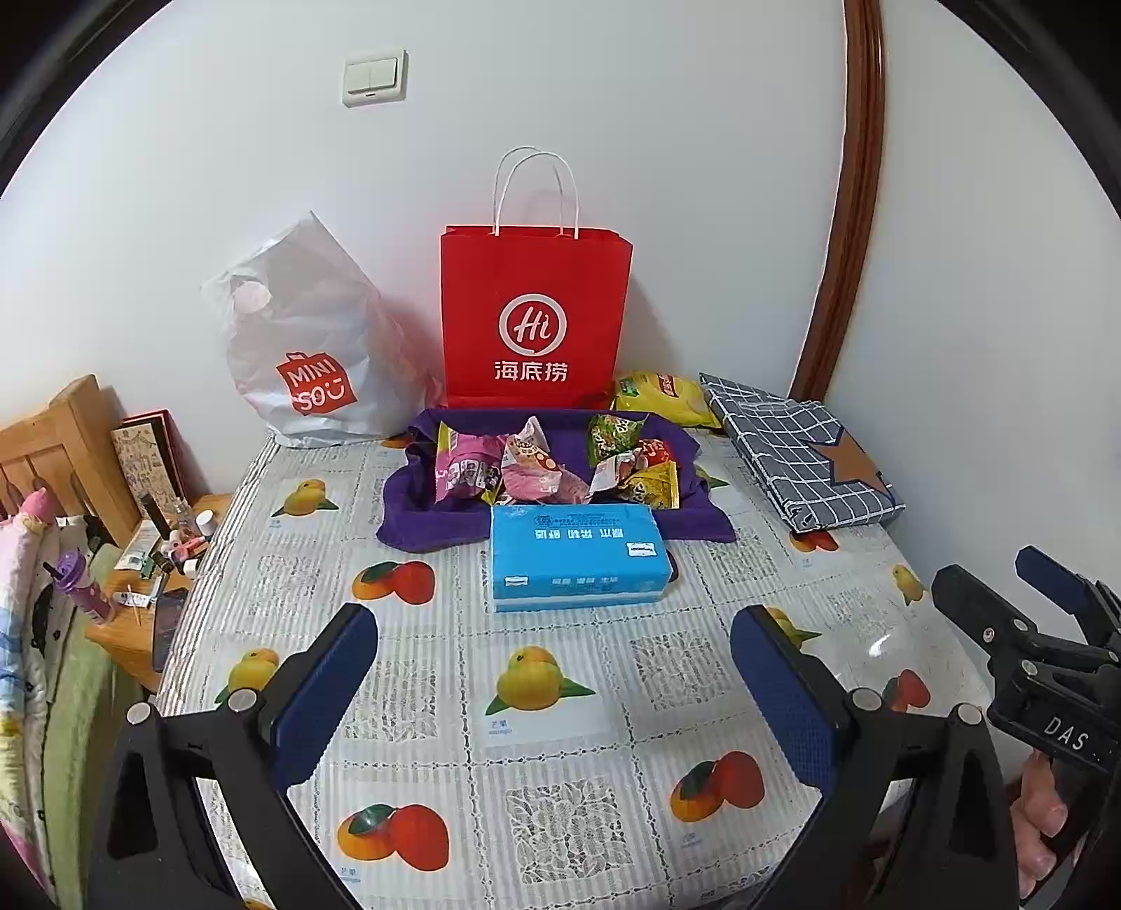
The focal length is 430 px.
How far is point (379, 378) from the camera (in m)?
0.490
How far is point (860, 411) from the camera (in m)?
0.636
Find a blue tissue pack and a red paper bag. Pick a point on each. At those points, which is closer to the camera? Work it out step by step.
Blue tissue pack: pixel (579, 557), depth: about 35.6 cm
Red paper bag: pixel (537, 316), depth: about 50.1 cm
Depths: 35.6 < 50.1
Closer to the camera: blue tissue pack
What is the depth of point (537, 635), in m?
0.358
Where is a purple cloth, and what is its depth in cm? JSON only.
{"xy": [414, 505], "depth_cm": 43.8}
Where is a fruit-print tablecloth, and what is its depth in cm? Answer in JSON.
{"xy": [533, 701], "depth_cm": 30.7}
